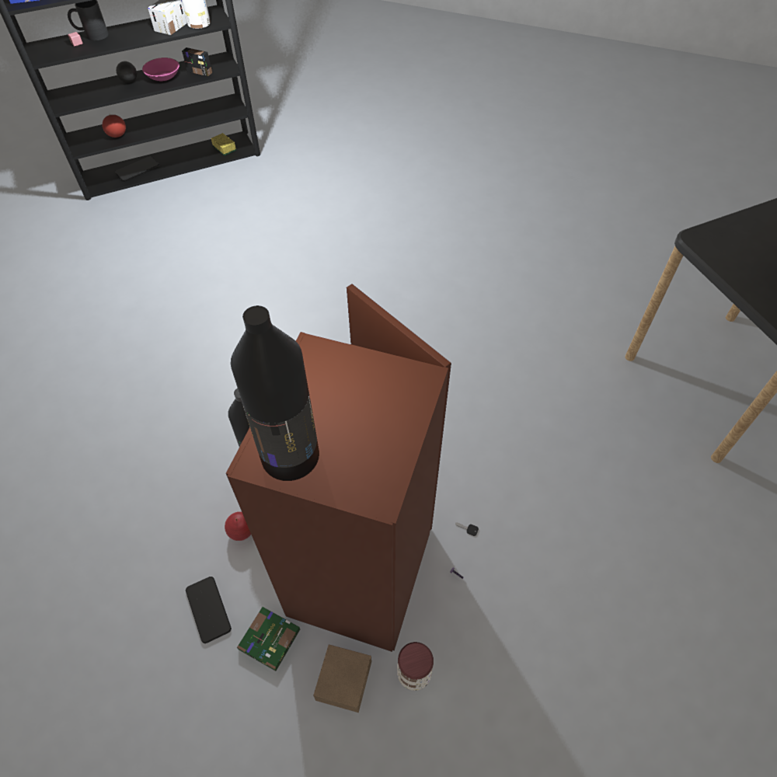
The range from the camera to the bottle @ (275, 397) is 0.8 meters.
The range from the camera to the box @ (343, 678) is 1.4 meters.
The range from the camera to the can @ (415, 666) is 1.3 meters.
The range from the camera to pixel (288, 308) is 2.1 meters.
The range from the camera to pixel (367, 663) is 1.4 meters.
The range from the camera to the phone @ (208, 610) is 1.5 meters.
